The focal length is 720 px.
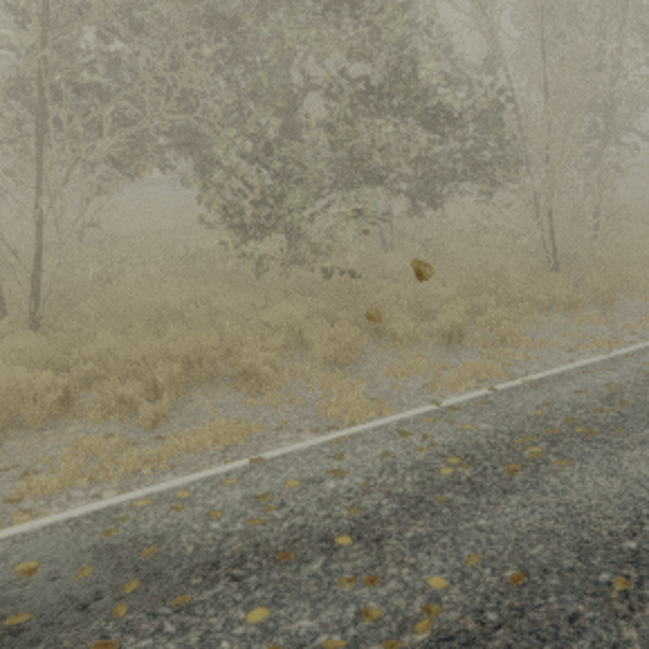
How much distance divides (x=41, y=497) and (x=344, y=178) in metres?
9.46

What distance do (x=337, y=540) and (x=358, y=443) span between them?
6.50 feet

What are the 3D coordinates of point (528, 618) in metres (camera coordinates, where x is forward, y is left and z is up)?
(4.02, -1.23, -1.79)

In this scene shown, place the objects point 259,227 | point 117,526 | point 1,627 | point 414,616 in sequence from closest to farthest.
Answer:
point 414,616 → point 1,627 → point 117,526 → point 259,227

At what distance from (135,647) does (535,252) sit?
1541cm

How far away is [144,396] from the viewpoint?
927cm

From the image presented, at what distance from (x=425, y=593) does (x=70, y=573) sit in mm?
2462

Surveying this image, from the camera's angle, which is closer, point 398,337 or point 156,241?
point 398,337

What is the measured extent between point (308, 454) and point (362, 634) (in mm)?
2929

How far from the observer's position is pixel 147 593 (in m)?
4.78

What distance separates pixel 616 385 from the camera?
8138mm

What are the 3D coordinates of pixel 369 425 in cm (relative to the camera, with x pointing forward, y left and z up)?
(759, -48, -108)

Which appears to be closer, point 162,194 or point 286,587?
point 286,587

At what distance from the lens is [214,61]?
45.9 ft

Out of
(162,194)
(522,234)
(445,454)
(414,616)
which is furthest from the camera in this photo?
(162,194)

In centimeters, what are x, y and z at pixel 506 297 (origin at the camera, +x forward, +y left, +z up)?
(1325, -338, 49)

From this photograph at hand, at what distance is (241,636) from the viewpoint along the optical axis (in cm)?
419

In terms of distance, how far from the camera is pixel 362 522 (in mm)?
5434

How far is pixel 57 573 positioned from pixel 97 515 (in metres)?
0.91

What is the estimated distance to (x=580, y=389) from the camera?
26.7ft

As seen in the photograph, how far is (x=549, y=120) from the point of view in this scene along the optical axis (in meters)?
14.8

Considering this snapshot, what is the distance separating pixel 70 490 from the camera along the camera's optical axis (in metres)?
6.92

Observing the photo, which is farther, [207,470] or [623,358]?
[623,358]
